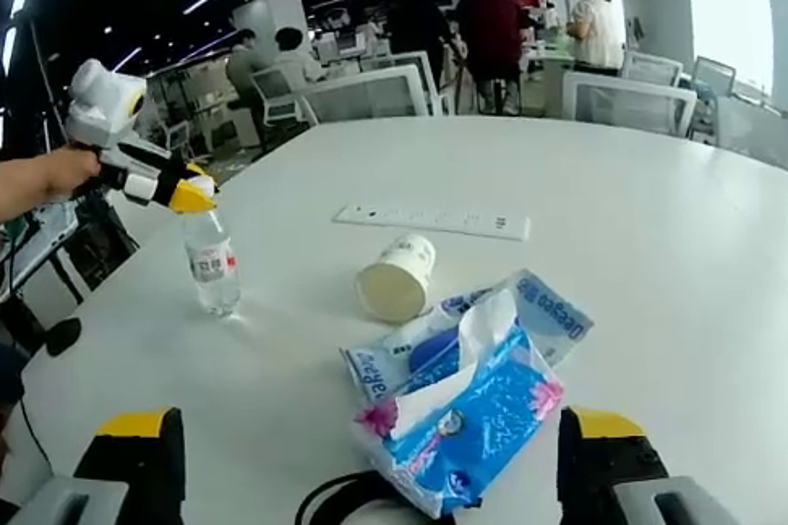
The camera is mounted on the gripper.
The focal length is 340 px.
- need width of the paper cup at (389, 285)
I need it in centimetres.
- I'd estimate 6.5 cm.
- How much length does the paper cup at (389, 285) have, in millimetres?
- It measures roughly 94 mm.
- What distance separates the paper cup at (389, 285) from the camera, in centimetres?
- The camera is 33.9 cm from the paper cup at (389, 285).
